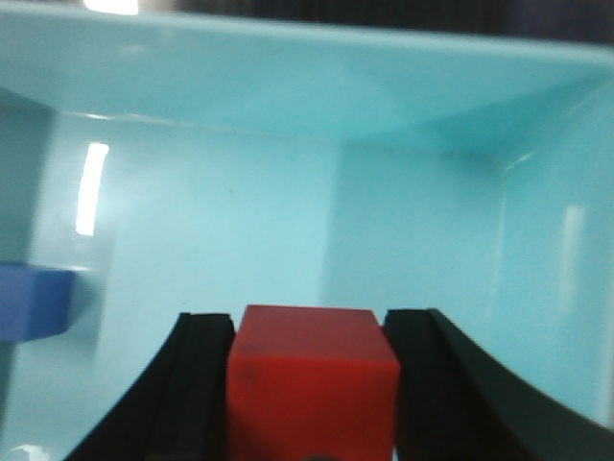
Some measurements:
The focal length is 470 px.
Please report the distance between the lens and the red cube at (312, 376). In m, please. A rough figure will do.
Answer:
About 0.09 metres from the camera.
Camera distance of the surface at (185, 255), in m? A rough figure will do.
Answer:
The camera is 0.27 metres from the surface at (185, 255).
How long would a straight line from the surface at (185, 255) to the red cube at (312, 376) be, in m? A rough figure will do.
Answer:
roughly 0.20 metres
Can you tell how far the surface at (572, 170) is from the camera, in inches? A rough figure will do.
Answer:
Roughly 8 inches from the viewpoint.
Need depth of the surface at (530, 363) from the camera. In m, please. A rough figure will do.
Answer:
0.22 metres.
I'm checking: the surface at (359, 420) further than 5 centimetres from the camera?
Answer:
yes
